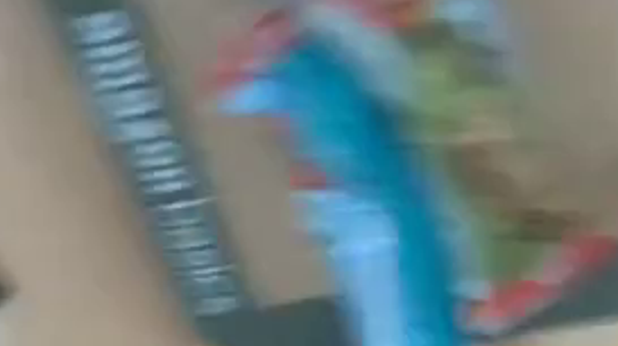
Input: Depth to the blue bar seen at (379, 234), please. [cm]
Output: 19.2
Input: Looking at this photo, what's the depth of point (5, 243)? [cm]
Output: 24.2
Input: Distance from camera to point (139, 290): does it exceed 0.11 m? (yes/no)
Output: Yes.
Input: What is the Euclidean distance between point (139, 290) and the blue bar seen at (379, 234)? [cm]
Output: 9.0
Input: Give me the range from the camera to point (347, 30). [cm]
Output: 16.8
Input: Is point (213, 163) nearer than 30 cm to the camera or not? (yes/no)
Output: Yes.
